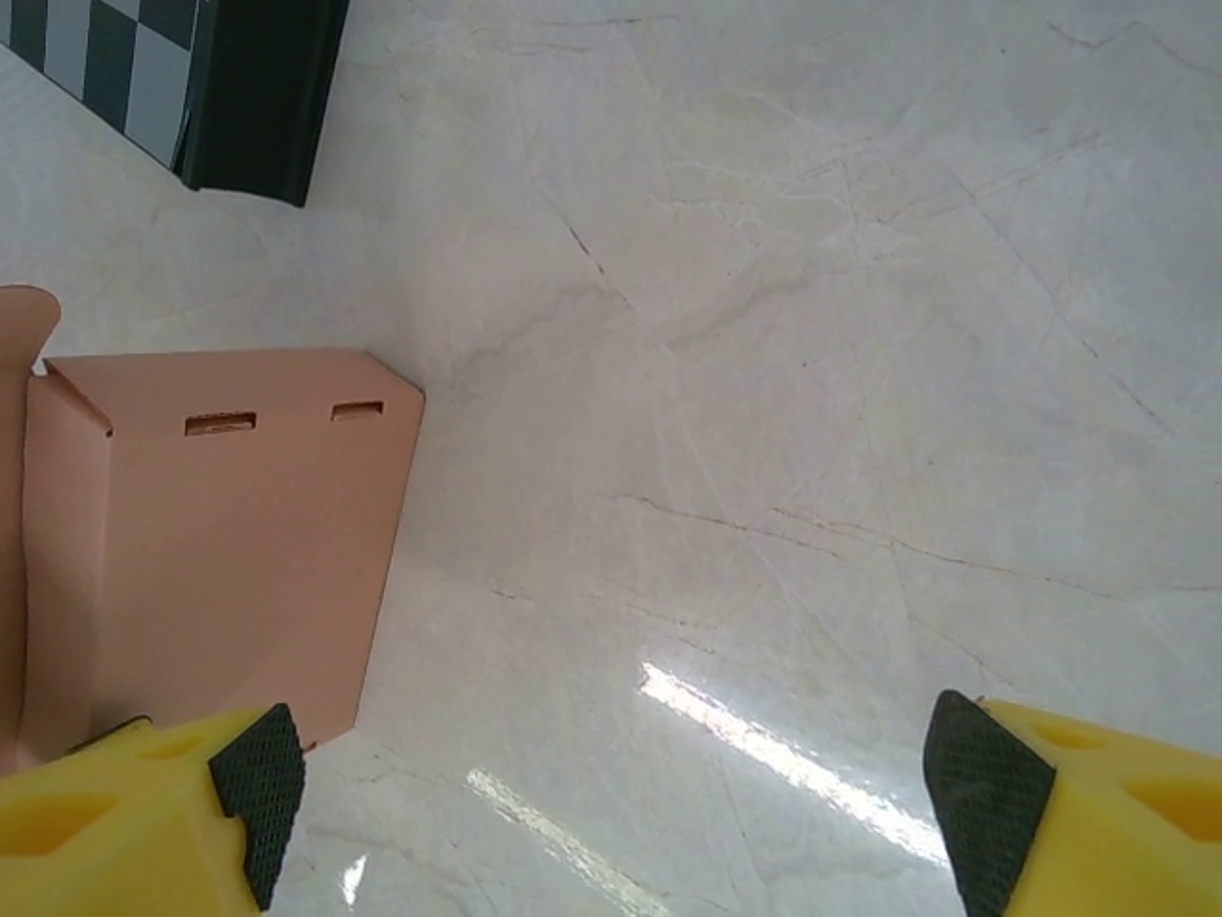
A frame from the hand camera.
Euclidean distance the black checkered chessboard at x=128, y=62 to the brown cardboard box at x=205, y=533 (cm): 19.1
